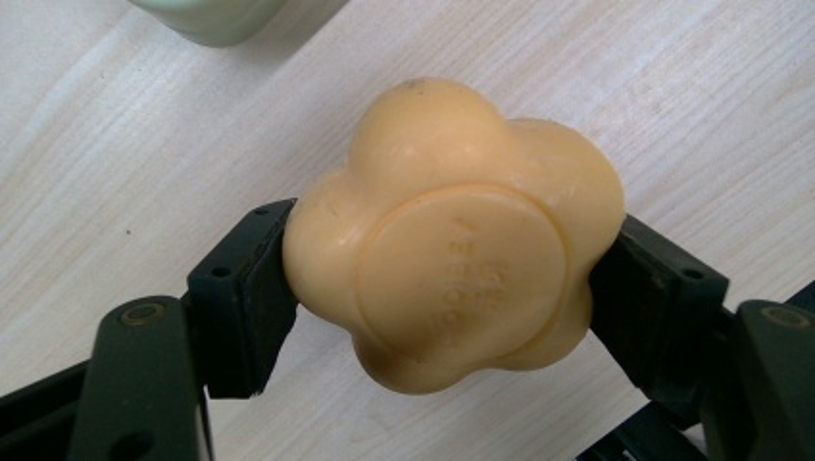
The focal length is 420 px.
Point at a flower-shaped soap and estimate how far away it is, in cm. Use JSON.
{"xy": [448, 239], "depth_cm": 7.2}
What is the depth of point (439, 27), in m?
0.135
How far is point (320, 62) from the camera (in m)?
0.136
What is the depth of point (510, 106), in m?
0.142
